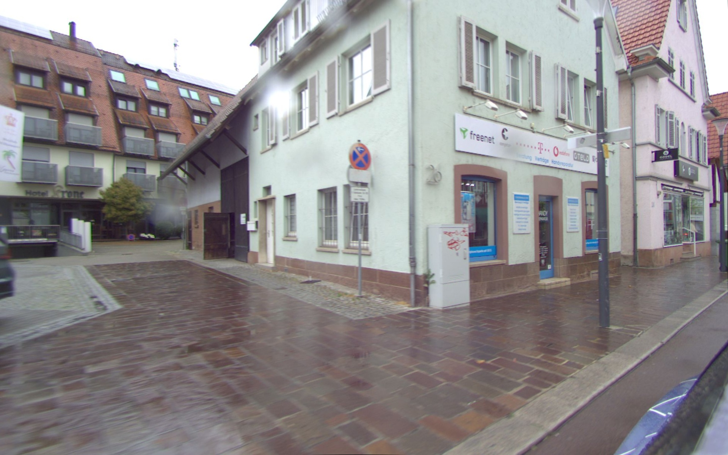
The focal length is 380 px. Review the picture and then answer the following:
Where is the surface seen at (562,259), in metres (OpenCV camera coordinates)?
(5.21, 0.89, 9.66)

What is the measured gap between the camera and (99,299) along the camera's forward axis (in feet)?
25.8

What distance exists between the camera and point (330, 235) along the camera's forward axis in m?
10.3

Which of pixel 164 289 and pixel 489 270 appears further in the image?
pixel 164 289

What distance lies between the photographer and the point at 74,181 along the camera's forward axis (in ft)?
84.8

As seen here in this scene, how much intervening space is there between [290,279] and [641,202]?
533 inches

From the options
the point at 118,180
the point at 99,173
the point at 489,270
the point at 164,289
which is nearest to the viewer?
the point at 489,270

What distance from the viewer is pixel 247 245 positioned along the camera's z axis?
47.4 ft

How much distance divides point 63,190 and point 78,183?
4.63 feet

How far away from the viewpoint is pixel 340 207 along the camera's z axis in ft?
29.8

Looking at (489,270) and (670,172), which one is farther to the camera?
(670,172)

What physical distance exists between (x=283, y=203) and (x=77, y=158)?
944 inches

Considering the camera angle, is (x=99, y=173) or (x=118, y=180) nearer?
(x=99, y=173)

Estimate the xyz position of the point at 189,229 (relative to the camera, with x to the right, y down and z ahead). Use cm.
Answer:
(-1044, 35, 2307)

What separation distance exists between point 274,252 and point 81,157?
23.7 metres

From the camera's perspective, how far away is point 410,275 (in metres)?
7.11

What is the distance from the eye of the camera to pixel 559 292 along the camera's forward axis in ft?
29.2

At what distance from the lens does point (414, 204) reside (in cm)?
685

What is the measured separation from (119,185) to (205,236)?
1618cm

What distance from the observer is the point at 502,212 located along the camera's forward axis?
8294 mm

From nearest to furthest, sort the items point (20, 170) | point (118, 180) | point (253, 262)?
point (253, 262) < point (20, 170) < point (118, 180)

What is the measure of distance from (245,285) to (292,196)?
3444 mm

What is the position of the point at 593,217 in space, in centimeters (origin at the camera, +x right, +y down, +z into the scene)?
(747, -18, 1199)
